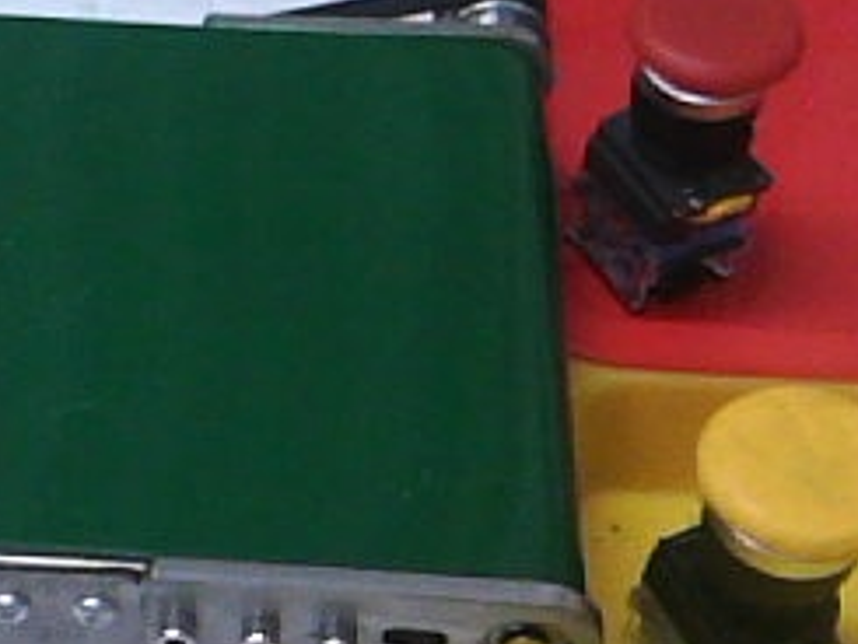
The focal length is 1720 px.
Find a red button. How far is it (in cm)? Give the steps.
Location: (712, 26)
Edge pixels: (632, 35), (800, 35)
Size in pixels = 800 - 632 = 168 px
Real size ≈ 3.5 cm
Depth = focal length * real size / size in pixels = 1720 * 3.5 / 168 = 35.8 cm
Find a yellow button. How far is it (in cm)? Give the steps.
Location: (807, 477)
Edge pixels: (760, 394), (853, 562)
Size in pixels = sqrt((853 - 760)^2 + (562 - 394)^2) = 192 px
Real size ≈ 3.5 cm
Depth = focal length * real size / size in pixels = 1720 * 3.5 / 192 = 31.4 cm
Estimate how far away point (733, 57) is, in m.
0.372
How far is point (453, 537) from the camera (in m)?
0.305
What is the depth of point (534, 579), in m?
0.299
